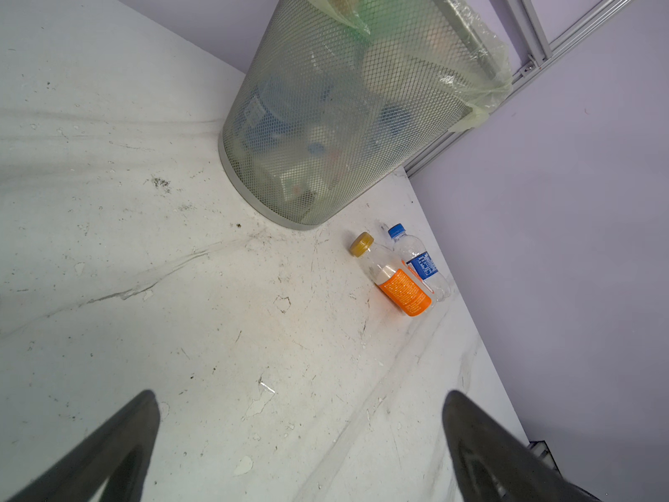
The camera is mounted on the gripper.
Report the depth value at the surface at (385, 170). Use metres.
0.356 m
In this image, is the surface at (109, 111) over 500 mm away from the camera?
nope
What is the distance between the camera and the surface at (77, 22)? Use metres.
0.317 m
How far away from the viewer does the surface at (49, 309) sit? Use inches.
7.5 in
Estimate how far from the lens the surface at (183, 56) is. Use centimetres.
42.9 cm
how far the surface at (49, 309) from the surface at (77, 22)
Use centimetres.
35.2 cm
